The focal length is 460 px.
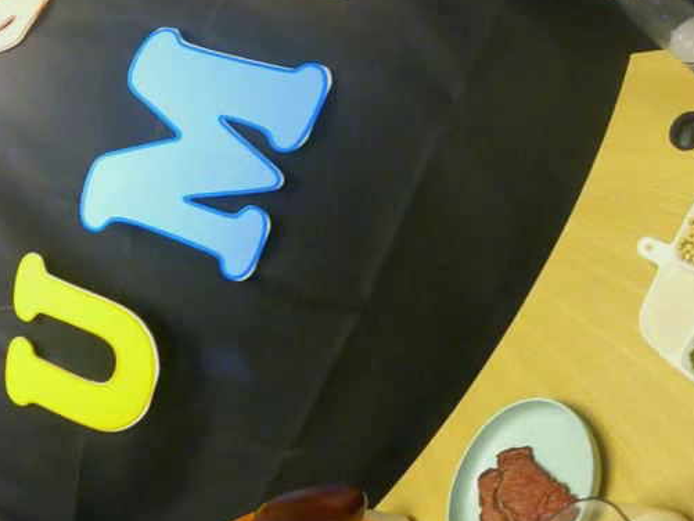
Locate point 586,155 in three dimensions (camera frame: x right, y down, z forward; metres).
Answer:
(0.337, -0.175, 0.548)

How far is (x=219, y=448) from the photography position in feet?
2.062

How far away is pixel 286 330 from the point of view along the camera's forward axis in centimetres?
59.8

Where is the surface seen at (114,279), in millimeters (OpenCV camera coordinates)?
(-331, 22, 579)

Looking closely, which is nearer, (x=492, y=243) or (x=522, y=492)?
(x=522, y=492)

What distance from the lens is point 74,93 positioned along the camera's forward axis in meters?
0.527

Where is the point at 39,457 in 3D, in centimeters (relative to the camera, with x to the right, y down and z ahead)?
(-58.7, 41.6, 63.0)

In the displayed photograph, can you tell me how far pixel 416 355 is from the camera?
0.608 m

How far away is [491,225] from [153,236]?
1.489ft

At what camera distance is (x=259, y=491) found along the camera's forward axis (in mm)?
645

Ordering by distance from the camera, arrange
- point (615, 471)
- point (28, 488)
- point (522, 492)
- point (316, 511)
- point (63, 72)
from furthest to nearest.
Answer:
1. point (28, 488)
2. point (63, 72)
3. point (522, 492)
4. point (615, 471)
5. point (316, 511)

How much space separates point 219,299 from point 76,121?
37.1 centimetres

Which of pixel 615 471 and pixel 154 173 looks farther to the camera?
pixel 154 173

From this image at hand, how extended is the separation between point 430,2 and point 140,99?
419mm

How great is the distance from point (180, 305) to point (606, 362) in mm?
530

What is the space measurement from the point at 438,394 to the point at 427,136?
1.330ft

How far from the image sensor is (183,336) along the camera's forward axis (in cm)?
59.6

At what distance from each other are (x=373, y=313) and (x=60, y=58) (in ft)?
2.109

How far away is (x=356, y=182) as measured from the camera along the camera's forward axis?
0.562 meters

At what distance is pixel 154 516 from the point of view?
2.141 feet

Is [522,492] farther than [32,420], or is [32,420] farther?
[32,420]

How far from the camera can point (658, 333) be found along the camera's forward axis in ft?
1.015

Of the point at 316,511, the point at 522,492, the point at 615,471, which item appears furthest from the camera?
the point at 522,492
